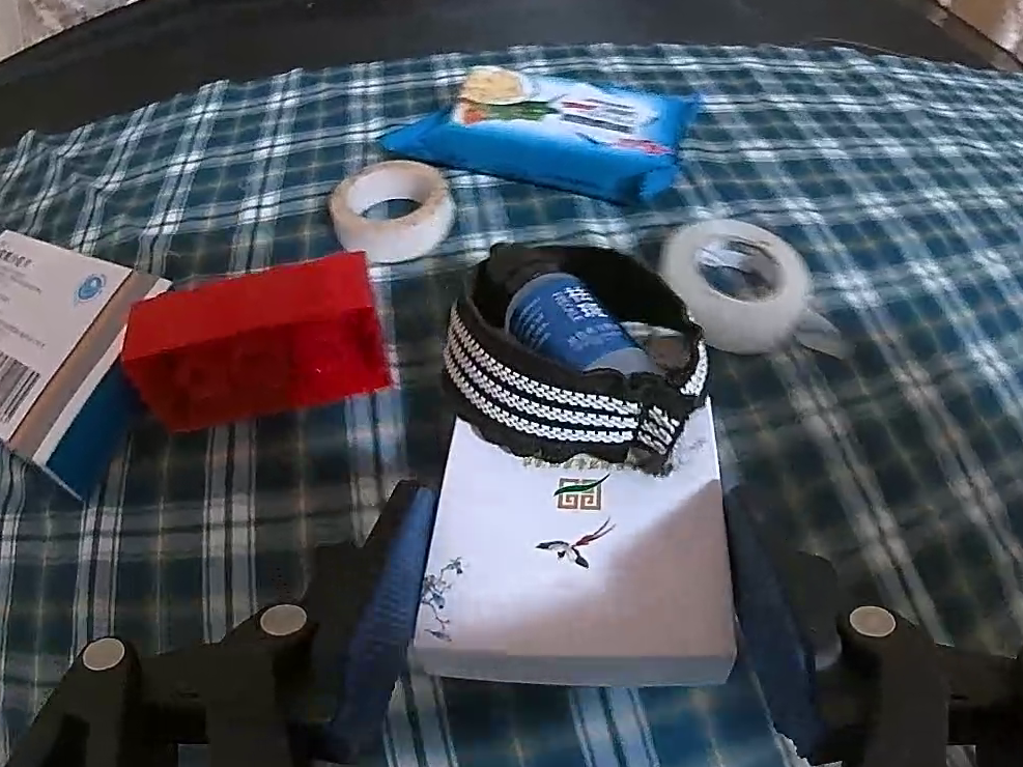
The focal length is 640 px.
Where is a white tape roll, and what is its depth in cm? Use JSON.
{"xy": [392, 237], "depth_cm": 18.4}
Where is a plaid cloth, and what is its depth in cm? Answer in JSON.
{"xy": [996, 457], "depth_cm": 15.8}
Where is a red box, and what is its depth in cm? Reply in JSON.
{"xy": [293, 335], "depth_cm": 13.5}
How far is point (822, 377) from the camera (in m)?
0.173
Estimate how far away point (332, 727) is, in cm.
6.1
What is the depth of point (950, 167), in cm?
26.0
